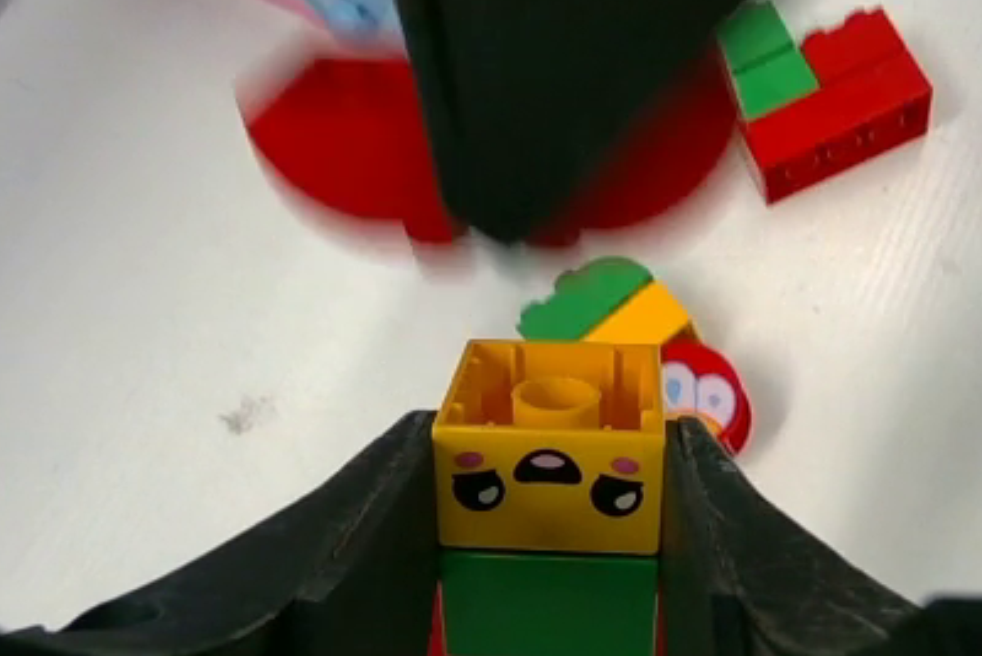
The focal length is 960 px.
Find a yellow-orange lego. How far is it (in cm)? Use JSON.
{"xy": [548, 438], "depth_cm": 12.9}
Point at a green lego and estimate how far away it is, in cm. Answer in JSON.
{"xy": [516, 608], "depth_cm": 13.9}
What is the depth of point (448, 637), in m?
0.14
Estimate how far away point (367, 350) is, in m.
0.38
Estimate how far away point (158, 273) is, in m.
0.42
